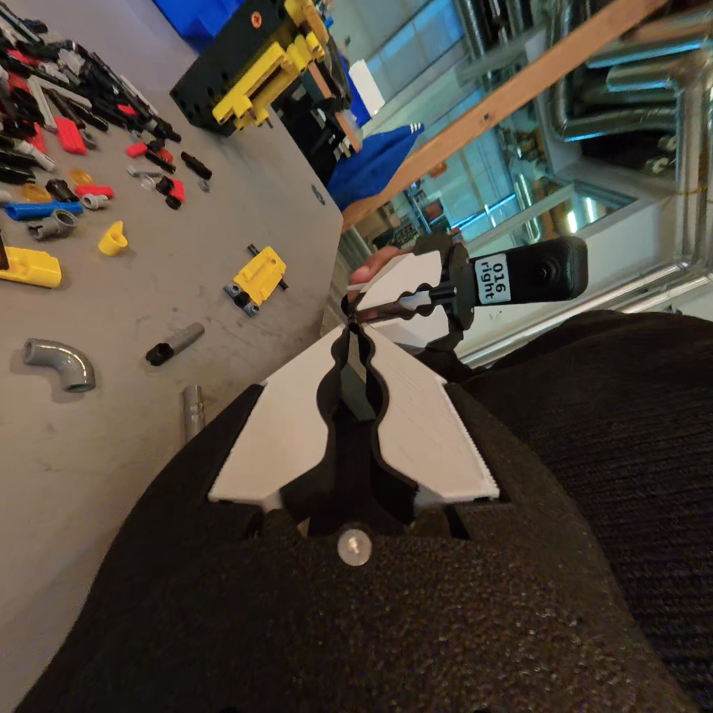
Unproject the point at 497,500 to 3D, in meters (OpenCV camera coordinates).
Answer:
(0.030, 0.031, 0.064)

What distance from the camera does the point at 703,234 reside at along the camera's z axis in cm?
219.8

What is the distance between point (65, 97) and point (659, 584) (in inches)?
13.94

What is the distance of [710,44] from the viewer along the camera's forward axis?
1538 millimetres

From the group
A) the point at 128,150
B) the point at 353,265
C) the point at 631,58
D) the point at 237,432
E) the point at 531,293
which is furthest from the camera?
the point at 353,265

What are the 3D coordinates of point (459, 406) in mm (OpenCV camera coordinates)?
(30, 15, 87)

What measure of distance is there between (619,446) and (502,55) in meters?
5.079

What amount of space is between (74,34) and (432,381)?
0.914 ft

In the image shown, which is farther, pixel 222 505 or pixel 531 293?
pixel 531 293

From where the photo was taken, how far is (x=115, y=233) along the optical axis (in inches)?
5.07

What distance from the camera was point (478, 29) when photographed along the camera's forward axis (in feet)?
14.380

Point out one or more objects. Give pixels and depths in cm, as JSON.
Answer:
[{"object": "desk", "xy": [231, 216], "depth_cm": 23.0}, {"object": "grey elbow", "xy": [61, 364], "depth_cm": 9.5}, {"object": "black-and-grey pin", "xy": [173, 344], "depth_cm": 13.1}, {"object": "grey tube", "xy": [192, 409], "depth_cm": 12.6}]

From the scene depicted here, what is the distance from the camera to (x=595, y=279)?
2.738 m

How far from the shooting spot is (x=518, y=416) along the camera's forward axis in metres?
0.228

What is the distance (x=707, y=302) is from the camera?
226.0cm

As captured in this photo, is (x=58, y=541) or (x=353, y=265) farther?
(x=353, y=265)

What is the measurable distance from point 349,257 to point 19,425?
346.5cm

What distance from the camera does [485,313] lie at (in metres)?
3.046
